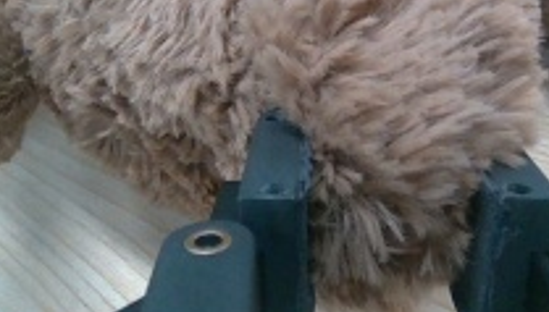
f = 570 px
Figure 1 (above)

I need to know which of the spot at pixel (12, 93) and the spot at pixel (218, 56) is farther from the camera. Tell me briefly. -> That's the spot at pixel (12, 93).
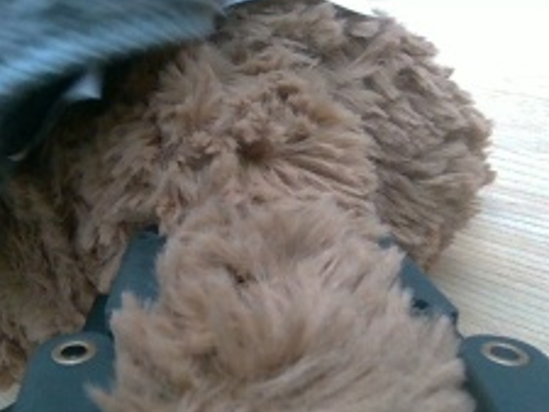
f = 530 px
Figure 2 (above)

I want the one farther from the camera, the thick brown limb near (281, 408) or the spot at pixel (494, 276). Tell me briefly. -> The spot at pixel (494, 276), it's more distant.
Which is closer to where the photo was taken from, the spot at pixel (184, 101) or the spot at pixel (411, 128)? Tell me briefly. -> The spot at pixel (184, 101) is the nearer one.
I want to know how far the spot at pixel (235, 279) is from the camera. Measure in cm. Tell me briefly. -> That's 7.7 cm.
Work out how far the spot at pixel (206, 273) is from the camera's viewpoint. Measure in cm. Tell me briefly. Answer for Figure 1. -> Roughly 6.7 cm.
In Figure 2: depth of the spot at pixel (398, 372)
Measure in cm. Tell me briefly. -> About 7.0 cm.
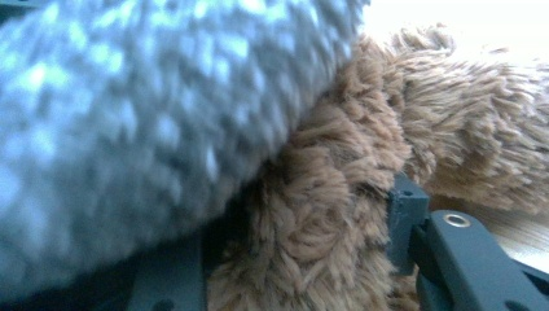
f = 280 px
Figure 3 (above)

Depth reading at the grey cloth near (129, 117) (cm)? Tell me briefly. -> It's 6.0 cm away.
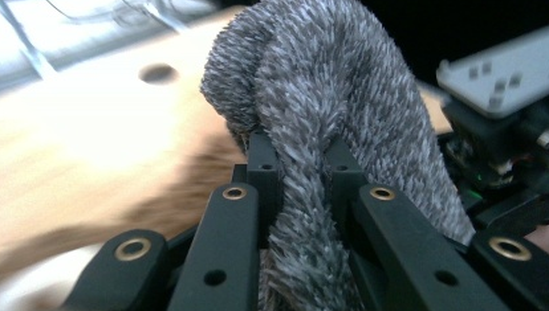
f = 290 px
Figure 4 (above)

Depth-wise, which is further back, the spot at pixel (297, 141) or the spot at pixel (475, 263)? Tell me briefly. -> The spot at pixel (297, 141) is more distant.
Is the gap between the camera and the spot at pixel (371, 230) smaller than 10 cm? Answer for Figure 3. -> Yes
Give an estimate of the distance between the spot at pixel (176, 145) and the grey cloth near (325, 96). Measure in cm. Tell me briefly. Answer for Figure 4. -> Around 25.1 cm, point to point.
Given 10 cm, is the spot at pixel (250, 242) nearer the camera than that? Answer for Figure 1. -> Yes
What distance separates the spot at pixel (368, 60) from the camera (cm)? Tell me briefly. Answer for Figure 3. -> The camera is 8.5 cm from the spot at pixel (368, 60).
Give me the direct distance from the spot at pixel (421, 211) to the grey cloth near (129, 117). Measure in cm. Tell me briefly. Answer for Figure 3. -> Estimated: 7.6 cm.
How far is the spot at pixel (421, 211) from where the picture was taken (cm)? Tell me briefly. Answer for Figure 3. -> Approximately 7.5 cm.
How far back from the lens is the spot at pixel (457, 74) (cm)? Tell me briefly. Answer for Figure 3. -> 9.5 cm from the camera.
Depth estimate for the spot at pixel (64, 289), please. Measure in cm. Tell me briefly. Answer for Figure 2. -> The depth is 11.0 cm.
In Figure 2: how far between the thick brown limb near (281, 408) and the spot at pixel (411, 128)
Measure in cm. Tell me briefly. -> It's about 10.4 cm.
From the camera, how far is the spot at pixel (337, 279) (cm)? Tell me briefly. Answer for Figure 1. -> Approximately 8.8 cm.
